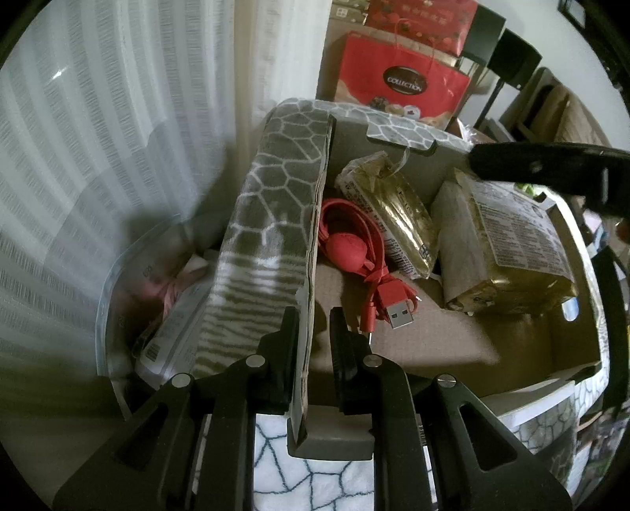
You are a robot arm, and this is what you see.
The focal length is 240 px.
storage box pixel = [486, 353]
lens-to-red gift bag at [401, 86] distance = 0.469 metres.
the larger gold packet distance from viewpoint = 0.115 metres.
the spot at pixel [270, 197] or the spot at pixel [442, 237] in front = The spot at pixel [442, 237].
